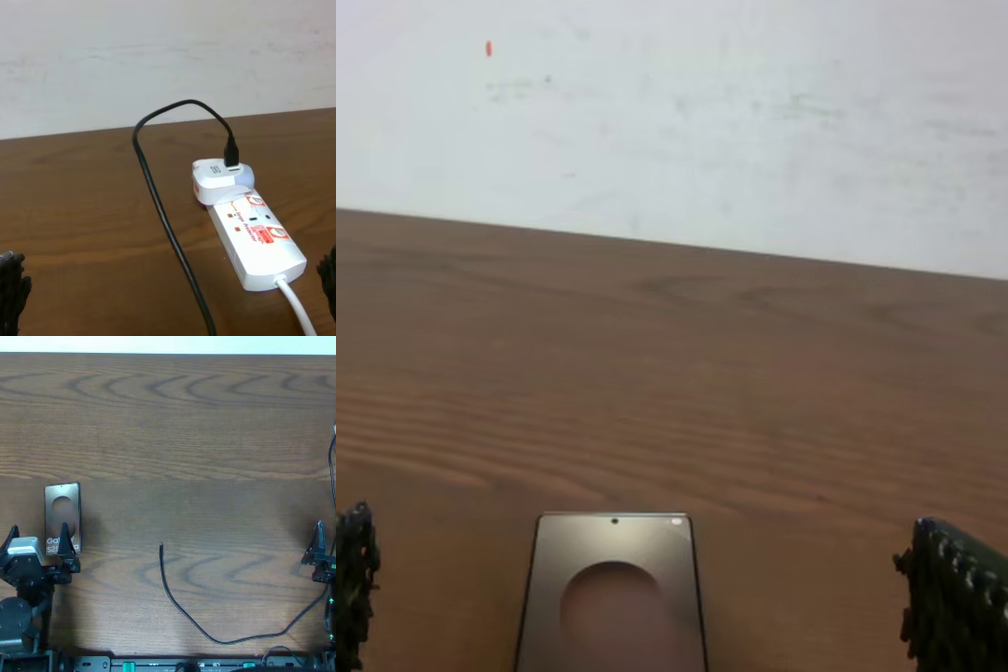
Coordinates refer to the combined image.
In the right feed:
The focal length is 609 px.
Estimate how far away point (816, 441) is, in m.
0.373
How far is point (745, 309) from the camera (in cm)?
50.7
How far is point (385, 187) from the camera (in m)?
0.602
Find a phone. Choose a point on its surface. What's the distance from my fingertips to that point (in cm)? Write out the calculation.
Where the fingertips would meet: at (646, 551), depth ≈ 9.5 cm
Phone: at (609, 589), depth ≈ 27.5 cm
Forward = object depth − fingertip depth = 27.5 − 9.5 = 18.0 cm
Right of the fingertips ≈ -1.9 cm
Down from the fingertips ≈ 8.1 cm
Distance = √(forward² + right² + down²) = √(18.0² + (-1.9)² + 8.1²) = 19.8 cm
